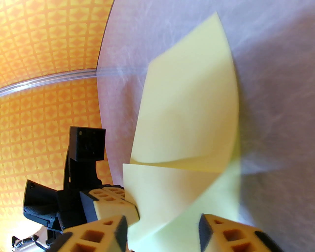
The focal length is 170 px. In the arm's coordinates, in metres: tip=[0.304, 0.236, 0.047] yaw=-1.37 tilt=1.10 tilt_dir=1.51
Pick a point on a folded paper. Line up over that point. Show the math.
Folded paper: pixel (187, 110)
Going straight down, the gripper lands at: (213, 195)
Error right in the picture ≈ -0.032 m
Error up in the picture ≈ 0.057 m
Picture right, in the arm's axes = (cos(yaw), sin(yaw)) = (cos(-1.37), sin(-1.37)) = (0.199, -0.980)
Picture up, in the arm's axes = (-sin(yaw), cos(yaw)) = (0.980, 0.199)
Move = error right * picture right + error up * picture up = -0.032 * (0.199, -0.980) + 0.057 * (0.980, 0.199) = (0.049, 0.043) m
New position = tip + move = (0.304, 0.236) + (0.049, 0.043) = (0.353, 0.279) m
Distance to move = sqrt(0.049^2 + 0.043^2) = 0.065 m
Lined up before moving (within 0.02 m)? 0.065 >= 0.02, so no
